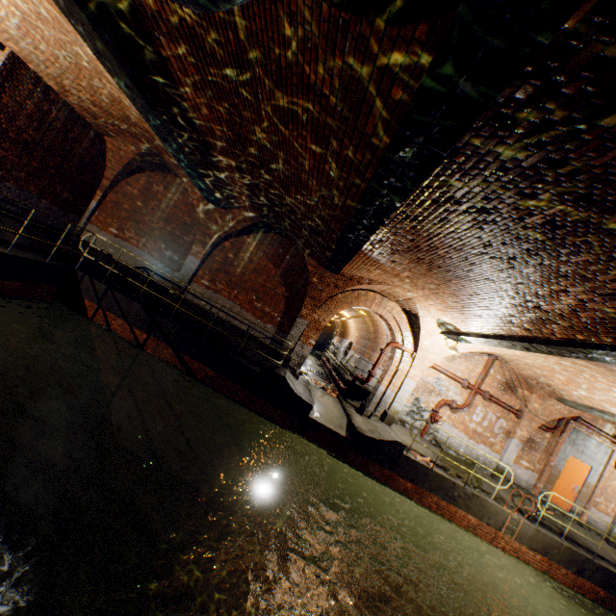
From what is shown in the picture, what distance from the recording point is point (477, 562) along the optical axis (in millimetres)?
10258

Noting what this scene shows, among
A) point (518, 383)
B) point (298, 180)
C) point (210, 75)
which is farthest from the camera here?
point (518, 383)

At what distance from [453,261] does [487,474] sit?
10.7 m

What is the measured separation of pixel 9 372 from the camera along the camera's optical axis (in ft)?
32.4

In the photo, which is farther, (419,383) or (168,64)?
(419,383)

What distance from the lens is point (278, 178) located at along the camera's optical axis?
23.5 feet

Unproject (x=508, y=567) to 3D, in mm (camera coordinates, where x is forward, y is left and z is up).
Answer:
(10289, -6704, -8665)

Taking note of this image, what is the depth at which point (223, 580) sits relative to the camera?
836cm

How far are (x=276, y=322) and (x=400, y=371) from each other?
543cm

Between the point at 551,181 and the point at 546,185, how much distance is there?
0.27 feet

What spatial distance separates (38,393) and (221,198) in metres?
8.73

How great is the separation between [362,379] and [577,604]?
1004 centimetres

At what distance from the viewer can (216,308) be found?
41.0 feet

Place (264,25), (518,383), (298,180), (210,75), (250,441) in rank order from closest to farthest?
(264,25) < (210,75) < (298,180) < (250,441) < (518,383)

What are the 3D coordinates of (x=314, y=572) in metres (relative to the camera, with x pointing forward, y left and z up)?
(9.71, -0.20, -8.33)

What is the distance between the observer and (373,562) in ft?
33.3

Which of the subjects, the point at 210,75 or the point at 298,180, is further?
the point at 298,180

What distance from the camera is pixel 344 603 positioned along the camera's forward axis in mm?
9406

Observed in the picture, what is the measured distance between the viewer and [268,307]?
1256 centimetres

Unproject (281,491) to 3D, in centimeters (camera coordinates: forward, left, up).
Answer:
(1032, 89, -614)

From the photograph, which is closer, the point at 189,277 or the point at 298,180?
the point at 298,180

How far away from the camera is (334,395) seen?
47.7ft

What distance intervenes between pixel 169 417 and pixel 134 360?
2202 mm
